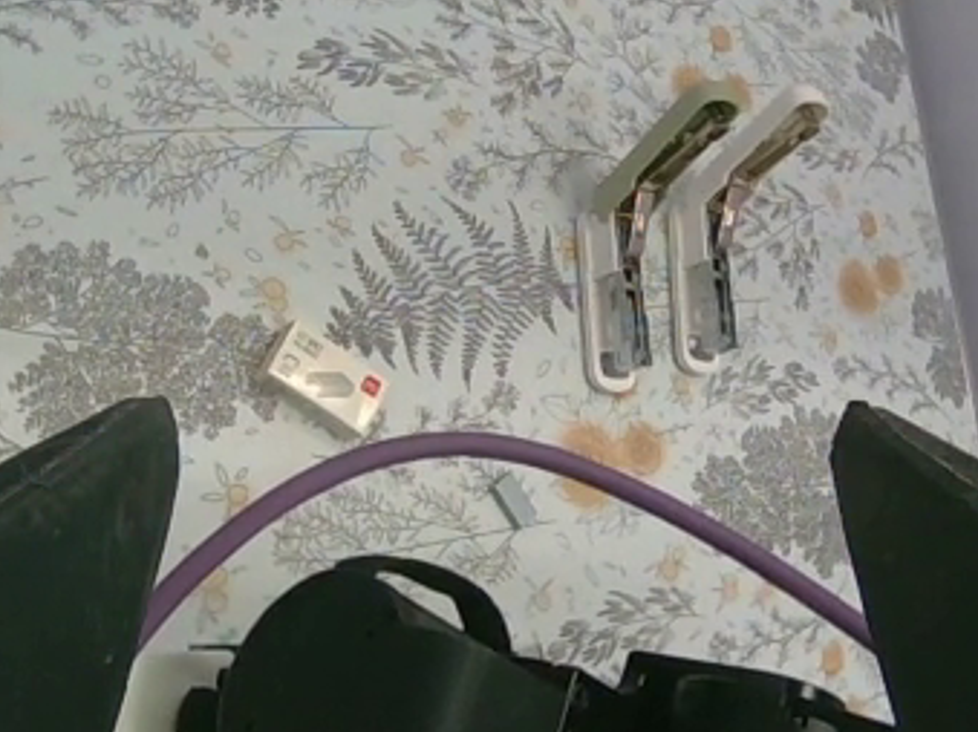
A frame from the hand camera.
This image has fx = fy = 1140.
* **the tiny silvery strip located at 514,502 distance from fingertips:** 17.0 in
